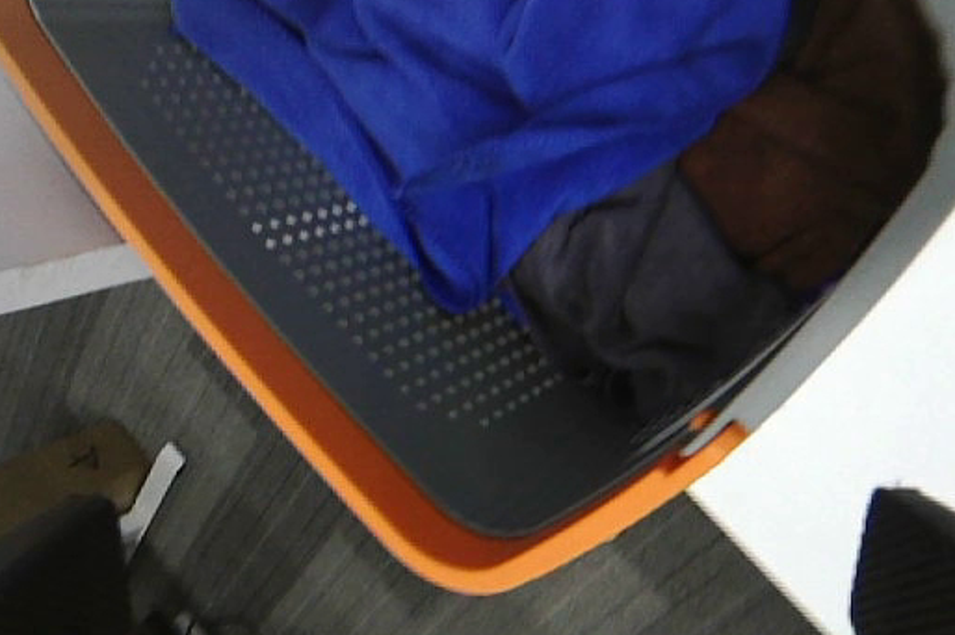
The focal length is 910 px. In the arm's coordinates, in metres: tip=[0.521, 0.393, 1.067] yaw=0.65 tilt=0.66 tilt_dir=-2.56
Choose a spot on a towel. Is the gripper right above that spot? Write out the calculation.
Towel: at (457, 62)
Going straight down, the gripper lands at: (826, 314)
Gap right in the image ≈ -0.206 m
Gap up in the image ≈ 0.046 m
Image right, in the arm's axes = (cos(yaw), sin(yaw)) = (cos(0.65), sin(0.65)) = (0.796, 0.605)
Image up, in the arm's axes = (-sin(yaw), cos(yaw)) = (-0.605, 0.796)
Move = gap right × image right + gap up × image up = -0.206 × (0.796, 0.605) + 0.046 × (-0.605, 0.796) = (-0.192, -0.088) m
Goal = tip + move = (0.521, 0.393) + (-0.192, -0.088) = (0.329, 0.305) m
Length of the move = √((-0.192)² + (-0.088)²) = 0.211 m
Lined up (within 0.02 m)? 0.211 ≥ 0.02, so no
